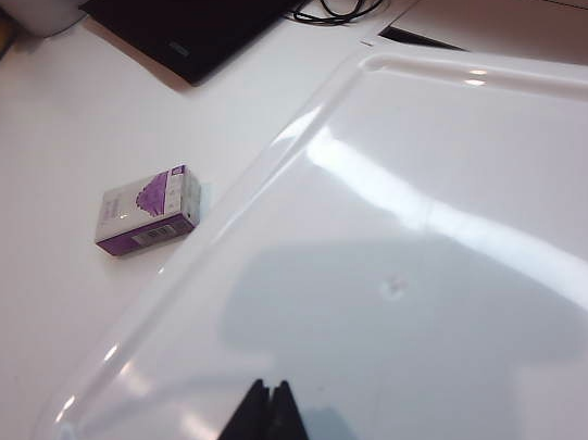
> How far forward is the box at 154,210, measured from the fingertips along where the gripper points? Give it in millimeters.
254 mm
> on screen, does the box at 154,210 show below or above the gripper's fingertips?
above
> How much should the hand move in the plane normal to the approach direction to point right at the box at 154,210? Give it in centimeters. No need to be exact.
12 cm to the left / 11 cm down
